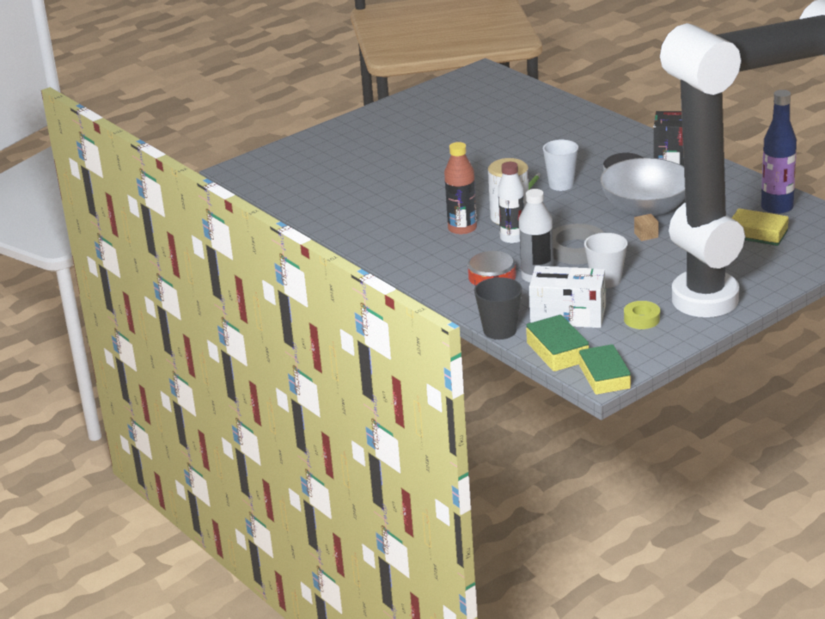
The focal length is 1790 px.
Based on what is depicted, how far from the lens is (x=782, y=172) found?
329.0 cm

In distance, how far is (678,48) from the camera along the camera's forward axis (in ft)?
9.26

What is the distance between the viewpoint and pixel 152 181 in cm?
311.8

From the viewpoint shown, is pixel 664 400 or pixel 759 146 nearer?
pixel 664 400

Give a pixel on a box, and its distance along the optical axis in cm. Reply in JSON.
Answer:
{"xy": [568, 295], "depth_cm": 301.6}

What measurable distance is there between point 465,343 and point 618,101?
1.34 meters

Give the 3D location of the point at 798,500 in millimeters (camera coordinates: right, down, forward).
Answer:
(772, 382, 3583)

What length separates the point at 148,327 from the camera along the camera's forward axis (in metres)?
3.37

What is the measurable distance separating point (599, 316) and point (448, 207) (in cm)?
44.5

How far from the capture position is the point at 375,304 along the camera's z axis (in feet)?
8.75

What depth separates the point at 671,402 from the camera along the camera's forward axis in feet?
12.80

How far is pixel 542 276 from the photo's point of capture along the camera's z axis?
304.9 centimetres

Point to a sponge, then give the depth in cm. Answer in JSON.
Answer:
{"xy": [556, 341], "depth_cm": 294.0}

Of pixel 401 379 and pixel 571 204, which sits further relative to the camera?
pixel 571 204

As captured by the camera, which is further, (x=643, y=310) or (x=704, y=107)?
(x=643, y=310)

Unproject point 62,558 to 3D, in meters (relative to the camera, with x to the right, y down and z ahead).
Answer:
(-0.699, 0.497, 3.580)

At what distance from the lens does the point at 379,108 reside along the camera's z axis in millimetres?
3841

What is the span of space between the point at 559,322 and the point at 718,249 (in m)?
0.29

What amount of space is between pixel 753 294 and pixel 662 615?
2.116 feet
